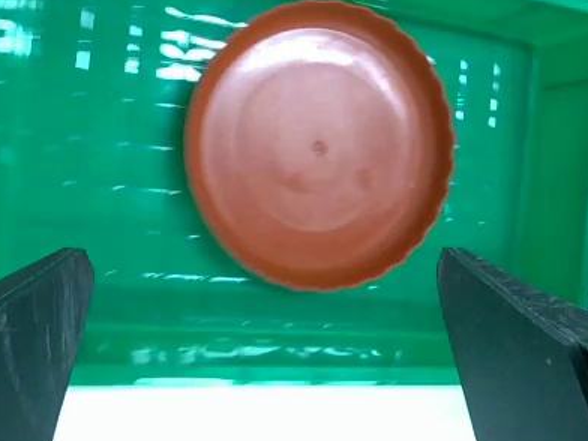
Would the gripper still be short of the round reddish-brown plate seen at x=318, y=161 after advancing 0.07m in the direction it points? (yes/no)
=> Yes.
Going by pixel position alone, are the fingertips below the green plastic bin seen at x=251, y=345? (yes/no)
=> No.
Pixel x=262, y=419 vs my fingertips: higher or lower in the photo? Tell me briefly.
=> Pixel x=262, y=419 is lower in the photo.
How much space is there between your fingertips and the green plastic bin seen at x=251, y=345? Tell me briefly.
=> Distance is 0.209m.
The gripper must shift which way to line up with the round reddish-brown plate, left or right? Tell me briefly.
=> The round reddish-brown plate? right.
